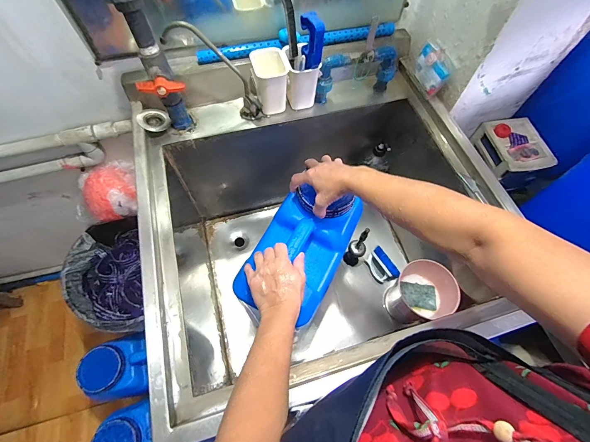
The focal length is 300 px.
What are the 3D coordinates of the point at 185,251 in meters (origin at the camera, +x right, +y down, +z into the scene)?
(-0.364, 0.101, 0.990)

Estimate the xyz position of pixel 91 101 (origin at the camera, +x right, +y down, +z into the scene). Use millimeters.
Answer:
(-490, -288, 717)

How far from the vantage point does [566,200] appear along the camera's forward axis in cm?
67.3

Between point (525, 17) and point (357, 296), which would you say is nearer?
point (525, 17)

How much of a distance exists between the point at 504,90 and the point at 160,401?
942 millimetres

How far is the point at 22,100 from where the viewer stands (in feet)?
2.171

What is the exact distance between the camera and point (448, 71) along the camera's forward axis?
671 mm

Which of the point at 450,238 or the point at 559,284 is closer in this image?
the point at 559,284

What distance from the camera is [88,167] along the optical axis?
0.849 meters

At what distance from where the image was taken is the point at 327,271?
1.943 feet

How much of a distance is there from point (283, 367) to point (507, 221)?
0.318 metres

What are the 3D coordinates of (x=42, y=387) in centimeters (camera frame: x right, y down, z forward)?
(-96.0, 63.1, 113.4)

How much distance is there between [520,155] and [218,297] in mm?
907

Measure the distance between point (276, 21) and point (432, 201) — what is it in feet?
1.991

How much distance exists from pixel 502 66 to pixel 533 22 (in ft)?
0.311

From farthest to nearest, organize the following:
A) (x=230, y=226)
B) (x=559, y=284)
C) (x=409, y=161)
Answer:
(x=230, y=226), (x=409, y=161), (x=559, y=284)

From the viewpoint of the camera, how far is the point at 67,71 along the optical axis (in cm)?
65.0

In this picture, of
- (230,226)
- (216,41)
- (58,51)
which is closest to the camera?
(58,51)

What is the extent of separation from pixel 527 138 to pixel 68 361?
5.692 feet

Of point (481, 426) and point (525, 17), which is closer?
point (481, 426)

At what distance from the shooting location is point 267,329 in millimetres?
428

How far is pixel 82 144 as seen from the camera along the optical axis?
77.3cm

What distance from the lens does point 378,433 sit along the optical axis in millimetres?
228
